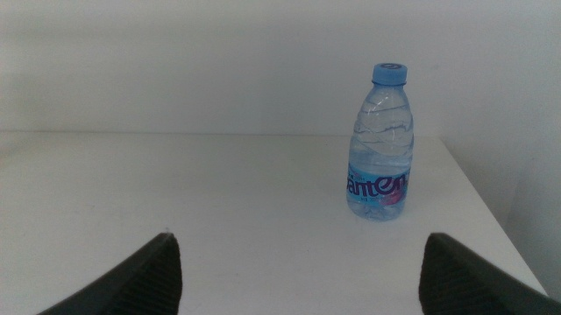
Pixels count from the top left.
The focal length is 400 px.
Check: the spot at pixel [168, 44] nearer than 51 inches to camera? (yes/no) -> Yes.
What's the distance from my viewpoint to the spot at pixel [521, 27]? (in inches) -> 21.7 inches.
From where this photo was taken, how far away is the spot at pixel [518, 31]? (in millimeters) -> Maybe 553 millimeters.
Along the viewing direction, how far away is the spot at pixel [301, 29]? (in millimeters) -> It's 571 millimeters away.
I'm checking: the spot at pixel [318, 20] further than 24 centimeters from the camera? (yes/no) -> Yes.
